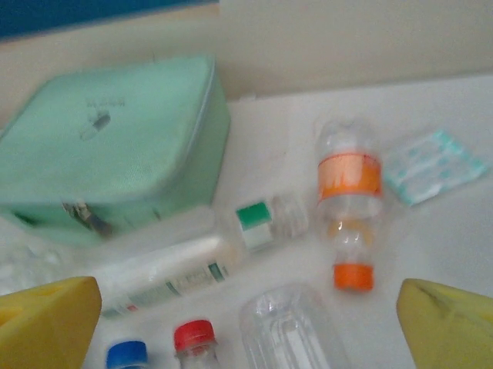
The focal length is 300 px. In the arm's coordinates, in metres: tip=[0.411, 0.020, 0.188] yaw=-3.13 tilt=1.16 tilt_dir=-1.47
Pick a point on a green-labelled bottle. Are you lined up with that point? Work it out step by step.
Green-labelled bottle: pixel (192, 257)
Where the gripper would land if it went straight down: below the image
Gap right in the image ≈ -0.071 m
Gap up in the image ≈ 0.078 m
Image right, in the arm's axes = (cos(yaw), sin(yaw)) = (cos(-3.13), sin(-3.13)) = (-1.000, -0.012)
Image up, in the arm's axes = (-sin(yaw), cos(yaw)) = (0.012, -1.000)
Move = gap right × image right + gap up × image up = -0.071 × (-1.000, -0.012) + 0.078 × (0.012, -1.000) = (0.072, -0.077) m
Goal = tip + move = (0.411, 0.020) + (0.072, -0.077) = (0.483, -0.057) m
Distance to move = √(0.072² + (-0.077)²) = 0.105 m
Lined up (within 0.02 m)? 0.105 ≥ 0.02, so no
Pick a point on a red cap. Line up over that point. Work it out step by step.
Red cap: pixel (192, 336)
Where the gripper would land if it went straight down: below the image
Gap right in the image ≈ -0.067 m
Gap up in the image ≈ 0.019 m
Image right, in the arm's axes = (cos(yaw), sin(yaw)) = (cos(-3.13), sin(-3.13)) = (-1.000, -0.012)
Image up, in the arm's axes = (-sin(yaw), cos(yaw)) = (0.012, -1.000)
Move = gap right × image right + gap up × image up = -0.067 × (-1.000, -0.012) + 0.019 × (0.012, -1.000) = (0.067, -0.018) m
Goal = tip + move = (0.411, 0.020) + (0.067, -0.018) = (0.478, 0.002) m
Distance to move = √(0.067² + (-0.018)²) = 0.069 m
Lined up to begin with (within 0.02 m)? 0.069 ≥ 0.02, so no
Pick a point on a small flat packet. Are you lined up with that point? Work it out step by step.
Small flat packet: pixel (431, 165)
Where the gripper would land if it went straight down: below the image
Gap right in the image ≈ 0.161 m
Gap up in the image ≈ 0.181 m
Image right, in the arm's axes = (cos(yaw), sin(yaw)) = (cos(-3.13), sin(-3.13)) = (-1.000, -0.012)
Image up, in the arm's axes = (-sin(yaw), cos(yaw)) = (0.012, -1.000)
Move = gap right × image right + gap up × image up = 0.161 × (-1.000, -0.012) + 0.181 × (0.012, -1.000) = (-0.159, -0.183) m
Goal = tip + move = (0.411, 0.020) + (-0.159, -0.183) = (0.252, -0.163) m
Distance to move = √((-0.159)² + (-0.183)²) = 0.242 m
Lined up (within 0.02 m)? 0.242 ≥ 0.02, so no
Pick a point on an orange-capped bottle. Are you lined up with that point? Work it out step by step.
Orange-capped bottle: pixel (350, 200)
Where the gripper would land if it went straight down: below the image
Gap right in the image ≈ 0.064 m
Gap up in the image ≈ 0.118 m
Image right, in the arm's axes = (cos(yaw), sin(yaw)) = (cos(-3.13), sin(-3.13)) = (-1.000, -0.012)
Image up, in the arm's axes = (-sin(yaw), cos(yaw)) = (0.012, -1.000)
Move = gap right × image right + gap up × image up = 0.064 × (-1.000, -0.012) + 0.118 × (0.012, -1.000) = (-0.063, -0.119) m
Goal = tip + move = (0.411, 0.020) + (-0.063, -0.119) = (0.348, -0.099) m
Distance to move = √((-0.063)² + (-0.119)²) = 0.135 m
Lined up (within 0.02 m)? 0.135 ≥ 0.02, so no
